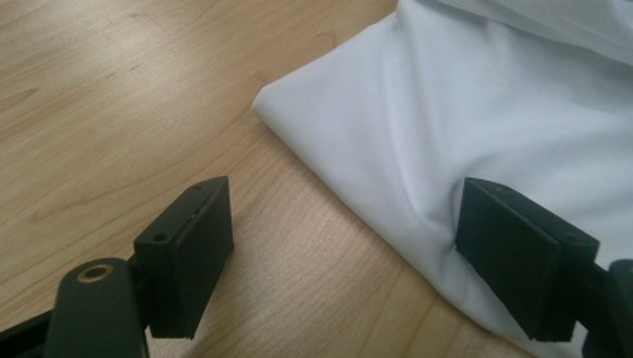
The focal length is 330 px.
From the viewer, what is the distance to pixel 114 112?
0.424ft

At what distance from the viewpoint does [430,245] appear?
0.286 ft

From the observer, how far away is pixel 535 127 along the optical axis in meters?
0.105

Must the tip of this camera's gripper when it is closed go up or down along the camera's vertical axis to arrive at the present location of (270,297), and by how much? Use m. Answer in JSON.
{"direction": "down", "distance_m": 0.028}

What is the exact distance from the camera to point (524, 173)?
98 mm

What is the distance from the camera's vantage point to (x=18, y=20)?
156 mm

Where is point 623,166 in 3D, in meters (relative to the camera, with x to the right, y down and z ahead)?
(0.098, -0.004, 0.103)

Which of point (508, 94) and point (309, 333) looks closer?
point (309, 333)

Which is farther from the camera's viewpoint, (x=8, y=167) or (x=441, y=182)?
(x=8, y=167)

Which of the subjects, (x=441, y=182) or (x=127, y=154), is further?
(x=127, y=154)

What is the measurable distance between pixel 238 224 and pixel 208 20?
111 millimetres

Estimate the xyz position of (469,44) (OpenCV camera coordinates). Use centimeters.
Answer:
(6.2, -5.5, 13.1)

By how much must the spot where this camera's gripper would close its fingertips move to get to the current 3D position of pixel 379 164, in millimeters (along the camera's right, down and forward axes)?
(9, -12, -19)

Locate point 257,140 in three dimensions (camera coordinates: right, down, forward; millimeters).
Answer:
(-22, -15, 124)

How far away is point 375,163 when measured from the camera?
3.74 inches

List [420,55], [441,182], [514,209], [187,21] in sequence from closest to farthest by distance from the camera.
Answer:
[514,209] → [441,182] → [420,55] → [187,21]

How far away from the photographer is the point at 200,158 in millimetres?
119

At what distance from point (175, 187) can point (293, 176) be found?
41 millimetres

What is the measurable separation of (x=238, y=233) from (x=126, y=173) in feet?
0.157

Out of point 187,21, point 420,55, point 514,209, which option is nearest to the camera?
point 514,209

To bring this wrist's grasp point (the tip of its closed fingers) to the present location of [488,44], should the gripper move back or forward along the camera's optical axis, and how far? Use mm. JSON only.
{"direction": "forward", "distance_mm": 19}

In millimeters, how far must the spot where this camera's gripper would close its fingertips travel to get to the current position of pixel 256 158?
36

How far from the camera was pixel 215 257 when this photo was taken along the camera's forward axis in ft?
0.265

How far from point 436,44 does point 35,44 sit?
0.177 metres

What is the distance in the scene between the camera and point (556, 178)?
9.9 cm

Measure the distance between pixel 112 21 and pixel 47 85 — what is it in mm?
46

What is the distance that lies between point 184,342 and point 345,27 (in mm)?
148
